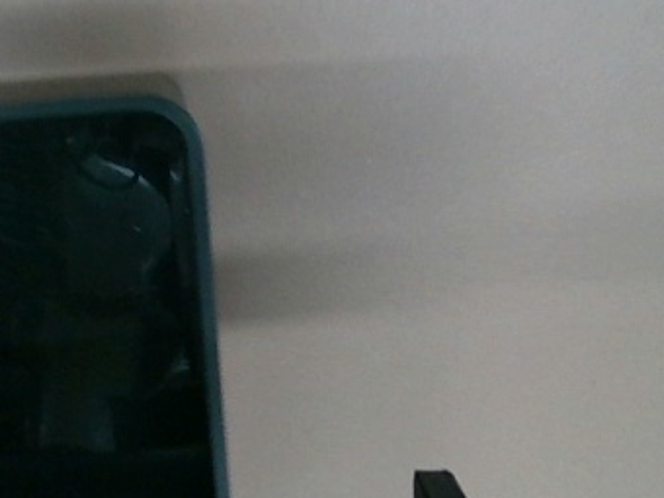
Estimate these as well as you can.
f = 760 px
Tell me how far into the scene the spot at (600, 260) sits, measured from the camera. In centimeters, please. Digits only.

31

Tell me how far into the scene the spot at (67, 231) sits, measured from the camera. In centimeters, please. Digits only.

27

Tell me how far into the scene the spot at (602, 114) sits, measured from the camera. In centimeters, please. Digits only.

29

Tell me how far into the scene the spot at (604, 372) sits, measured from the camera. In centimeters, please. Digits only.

33

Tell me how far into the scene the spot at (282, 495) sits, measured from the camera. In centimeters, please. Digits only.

34

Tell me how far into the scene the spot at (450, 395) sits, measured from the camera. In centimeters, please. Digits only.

33

